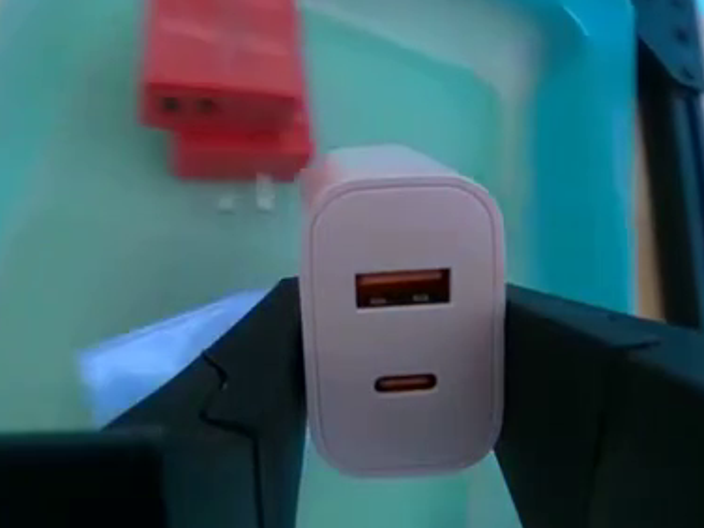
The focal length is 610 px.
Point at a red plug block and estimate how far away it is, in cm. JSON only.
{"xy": [223, 77], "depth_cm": 17.1}
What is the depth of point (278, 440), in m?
0.070
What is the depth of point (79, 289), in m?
0.190
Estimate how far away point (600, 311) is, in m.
0.082
